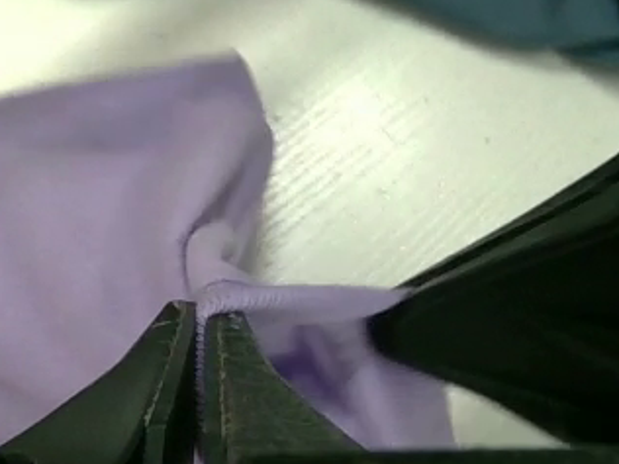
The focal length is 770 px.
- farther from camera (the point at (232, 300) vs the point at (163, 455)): The point at (232, 300)
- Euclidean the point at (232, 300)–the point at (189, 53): 6.3 inches
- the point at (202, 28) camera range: 12.6 inches
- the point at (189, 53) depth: 12.4 inches
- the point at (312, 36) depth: 12.8 inches
